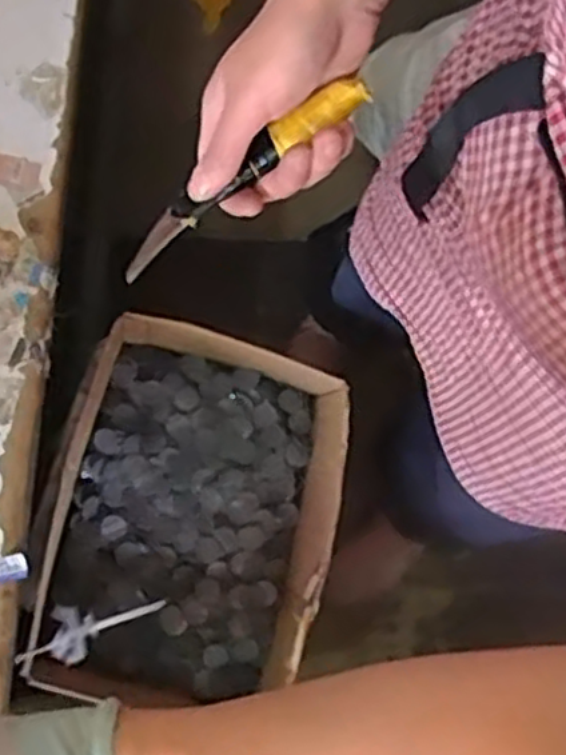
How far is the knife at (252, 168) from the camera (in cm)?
49.6
